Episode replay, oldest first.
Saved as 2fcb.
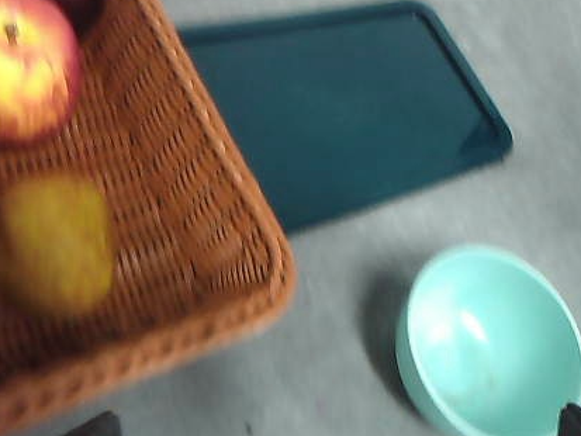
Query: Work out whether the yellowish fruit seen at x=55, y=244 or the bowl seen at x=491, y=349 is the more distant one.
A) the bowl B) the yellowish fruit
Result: A)
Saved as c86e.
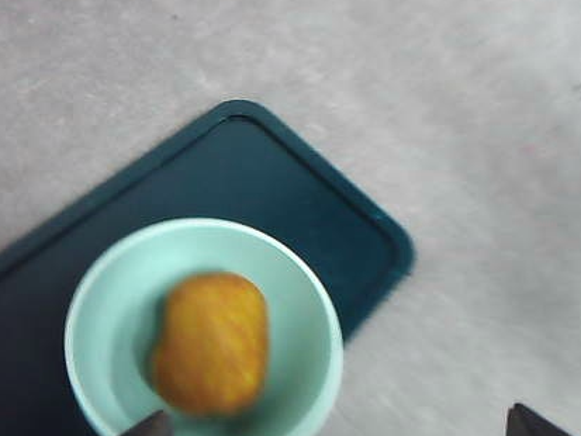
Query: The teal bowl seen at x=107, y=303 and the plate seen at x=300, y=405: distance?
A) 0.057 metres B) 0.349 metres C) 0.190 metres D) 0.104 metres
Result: D)
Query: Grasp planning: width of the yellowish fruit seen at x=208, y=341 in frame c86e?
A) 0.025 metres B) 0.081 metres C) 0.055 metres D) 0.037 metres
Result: C)
